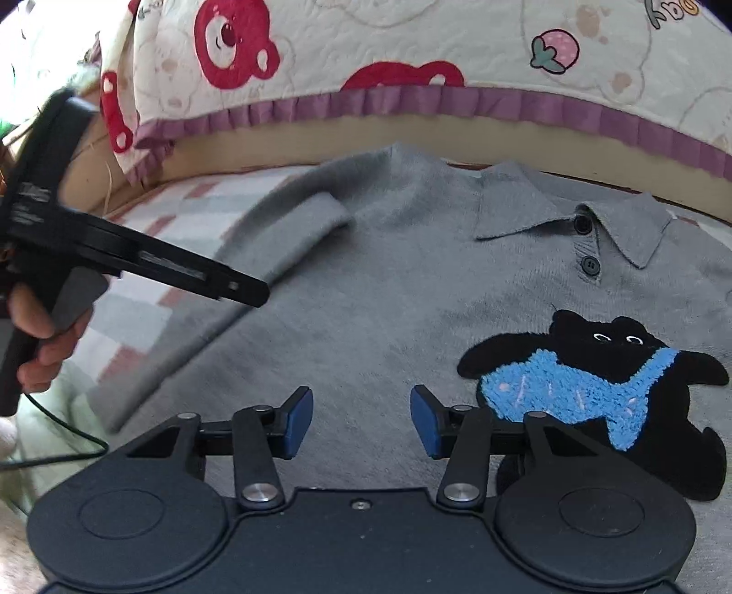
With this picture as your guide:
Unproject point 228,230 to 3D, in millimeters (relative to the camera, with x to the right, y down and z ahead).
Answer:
(-194, -125, 466)

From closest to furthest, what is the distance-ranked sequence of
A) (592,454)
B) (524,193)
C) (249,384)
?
(592,454), (249,384), (524,193)

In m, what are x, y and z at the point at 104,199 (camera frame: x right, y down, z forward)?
(-0.676, -0.306, 0.671)

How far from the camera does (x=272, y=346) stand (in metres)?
0.261

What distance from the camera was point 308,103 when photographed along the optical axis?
491 mm

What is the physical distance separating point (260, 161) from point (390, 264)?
18.55 inches

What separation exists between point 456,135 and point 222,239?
0.382 m

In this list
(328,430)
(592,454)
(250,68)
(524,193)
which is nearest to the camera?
(592,454)

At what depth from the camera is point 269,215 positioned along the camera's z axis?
425mm

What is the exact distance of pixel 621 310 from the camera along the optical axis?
0.722ft

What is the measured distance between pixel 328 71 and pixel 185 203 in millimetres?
386

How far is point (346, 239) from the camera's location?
354 millimetres

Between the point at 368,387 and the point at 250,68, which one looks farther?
the point at 250,68

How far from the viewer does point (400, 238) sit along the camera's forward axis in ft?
1.123

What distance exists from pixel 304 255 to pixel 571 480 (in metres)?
0.318

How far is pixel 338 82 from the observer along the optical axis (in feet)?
1.464

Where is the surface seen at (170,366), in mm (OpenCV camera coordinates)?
(-167, 46, 264)

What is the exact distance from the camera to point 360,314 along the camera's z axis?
0.271 meters

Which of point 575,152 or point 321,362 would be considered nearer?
point 321,362

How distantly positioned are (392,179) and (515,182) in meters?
0.159

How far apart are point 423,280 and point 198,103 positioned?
0.626m

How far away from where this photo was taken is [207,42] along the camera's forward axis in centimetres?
43.6

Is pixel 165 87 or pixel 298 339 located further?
pixel 165 87
